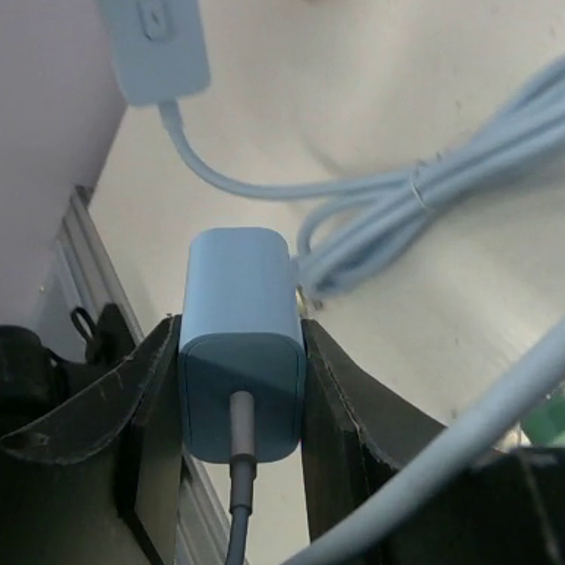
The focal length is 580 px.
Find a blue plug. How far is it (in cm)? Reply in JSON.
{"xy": [237, 328], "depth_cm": 11.8}
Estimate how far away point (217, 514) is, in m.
0.079
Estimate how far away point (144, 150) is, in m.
0.561
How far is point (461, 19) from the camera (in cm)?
28.5
